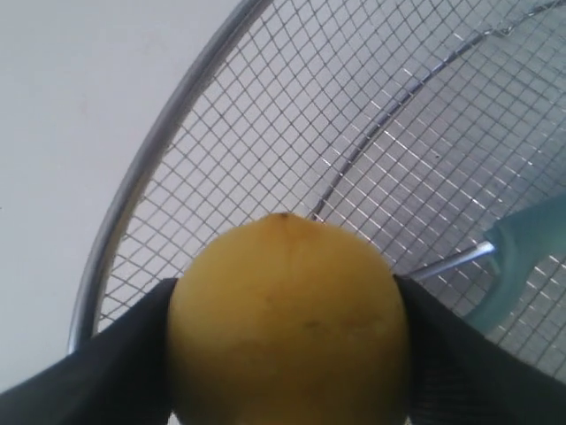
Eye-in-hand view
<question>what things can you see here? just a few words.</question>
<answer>yellow-orange round object, wire mesh basket, teal-handled tool, dark gripper fingers</answer>
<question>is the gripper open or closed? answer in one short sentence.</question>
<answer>it's partly open, with something round and yellow-orange between its fingers.</answer>
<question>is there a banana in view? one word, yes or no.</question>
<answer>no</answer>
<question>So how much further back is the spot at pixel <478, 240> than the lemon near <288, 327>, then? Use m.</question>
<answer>0.086 m.</answer>
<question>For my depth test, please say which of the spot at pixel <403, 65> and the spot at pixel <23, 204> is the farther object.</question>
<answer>The spot at pixel <23, 204>.</answer>
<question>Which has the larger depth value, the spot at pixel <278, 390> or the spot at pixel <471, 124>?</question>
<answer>The spot at pixel <471, 124>.</answer>
